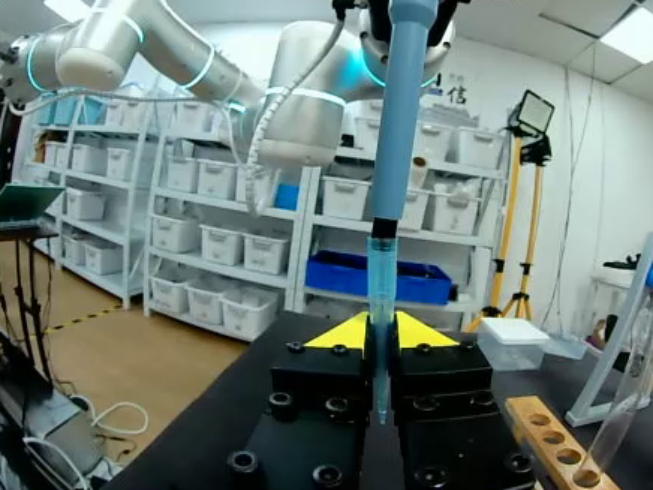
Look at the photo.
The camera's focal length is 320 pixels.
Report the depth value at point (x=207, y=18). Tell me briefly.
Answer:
In this image, the depth of point (x=207, y=18) is roughly 2.40 m.
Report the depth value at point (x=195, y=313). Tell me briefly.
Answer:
In this image, the depth of point (x=195, y=313) is roughly 2.04 m.
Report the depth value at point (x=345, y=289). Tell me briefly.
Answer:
In this image, the depth of point (x=345, y=289) is roughly 1.82 m.
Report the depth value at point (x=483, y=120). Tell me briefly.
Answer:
In this image, the depth of point (x=483, y=120) is roughly 2.12 m.
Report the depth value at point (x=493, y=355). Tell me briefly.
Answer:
In this image, the depth of point (x=493, y=355) is roughly 0.49 m.
